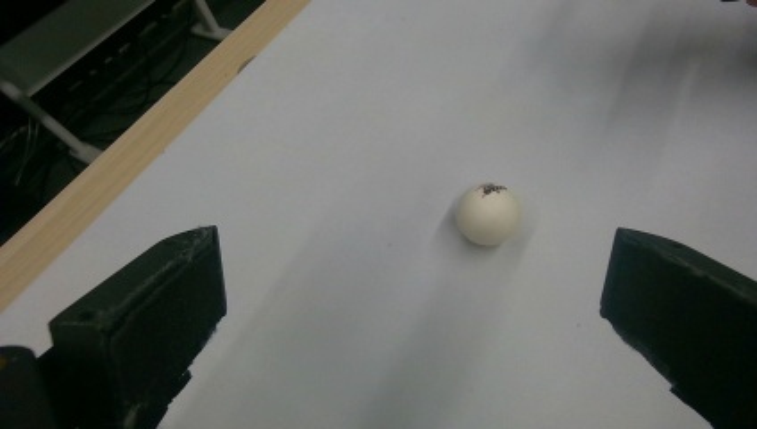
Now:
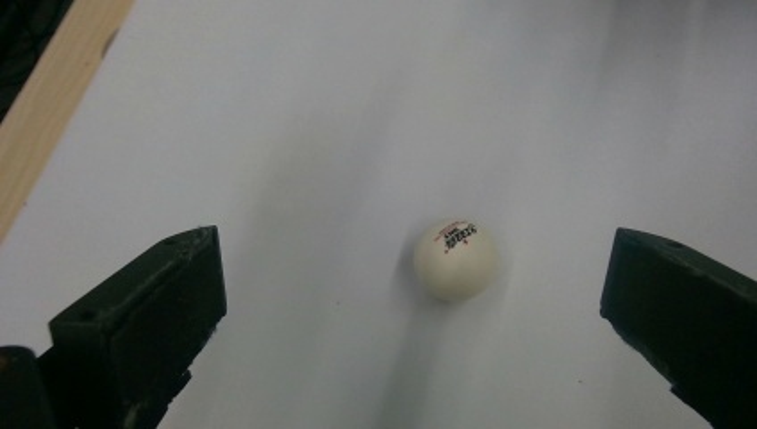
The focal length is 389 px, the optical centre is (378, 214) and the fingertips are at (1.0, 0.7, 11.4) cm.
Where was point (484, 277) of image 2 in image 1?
[509, 229]
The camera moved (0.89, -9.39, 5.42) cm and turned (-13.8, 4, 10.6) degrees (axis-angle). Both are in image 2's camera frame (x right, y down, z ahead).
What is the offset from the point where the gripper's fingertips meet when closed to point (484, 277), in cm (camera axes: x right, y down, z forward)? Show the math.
In image 1: (509, 229)
Lens distortion: small
Without the rotation = (509, 229) rotated by (13.8, -4, -10.6) degrees = (474, 113)
Parallax in y = 113 - 277 = -164 px
Pixels from centre = 113 - 214 = -101 px
Depth = (focal length * move down - pixels from centre * move ahead) / parallax = (389 * (-9.39) - (-101) * 5.42) / (-164) = (-3652.71 - (-547.42)) / (-164) = -3105.29 / (-164) = 18.9 cm
Right of the camera = (x - centre x) * depth / focal length = (484 - 378) * 18.9 / 389 = 5.2 cm
Down from the camera = (y - centre y) * depth / focal length = (277 - 214) * 18.9 / 389 = 3.1 cm
From the fingertips = (right, down, depth) - fingertips = (5.2, 3.1, 18.9) - (1.0, 0.7, 11.4) = (4.2, 2.4, 7.5) cm
Would the fingertips close on that exact spot? no
